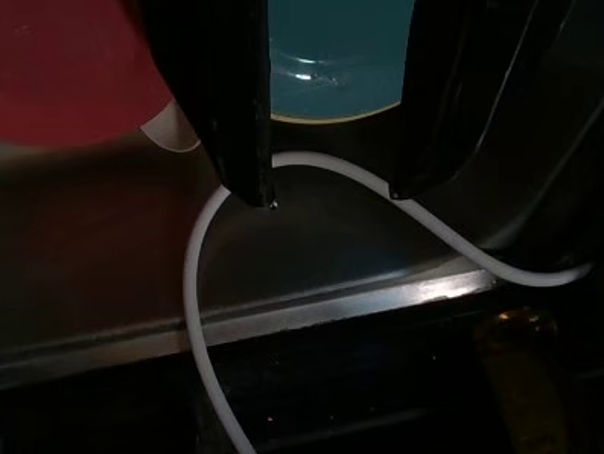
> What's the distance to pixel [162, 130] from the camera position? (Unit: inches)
19.7 in
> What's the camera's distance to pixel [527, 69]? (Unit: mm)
76 mm
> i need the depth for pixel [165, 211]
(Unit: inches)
19.4 in
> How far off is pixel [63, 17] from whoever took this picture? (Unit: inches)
15.7 in
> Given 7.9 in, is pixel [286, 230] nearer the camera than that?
no
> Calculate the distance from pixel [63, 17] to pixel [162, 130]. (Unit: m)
0.124 m
